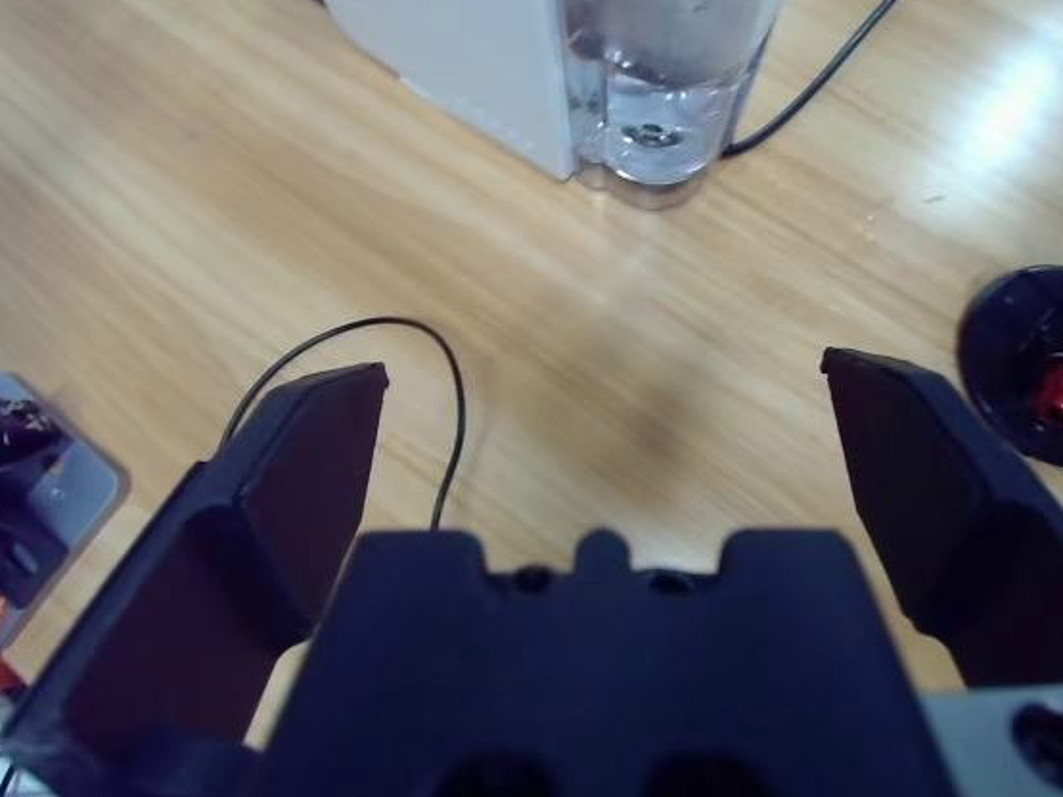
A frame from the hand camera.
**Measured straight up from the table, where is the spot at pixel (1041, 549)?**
About 22.1cm

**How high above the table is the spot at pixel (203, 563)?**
About 22.0cm

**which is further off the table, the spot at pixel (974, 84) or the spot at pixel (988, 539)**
The spot at pixel (988, 539)

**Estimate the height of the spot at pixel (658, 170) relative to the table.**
About 3.3cm

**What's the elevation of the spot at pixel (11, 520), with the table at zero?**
About 2.3cm

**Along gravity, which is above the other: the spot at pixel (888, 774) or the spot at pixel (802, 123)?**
The spot at pixel (888, 774)

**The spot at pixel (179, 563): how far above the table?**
About 22.4cm

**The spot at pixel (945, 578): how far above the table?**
About 20.7cm

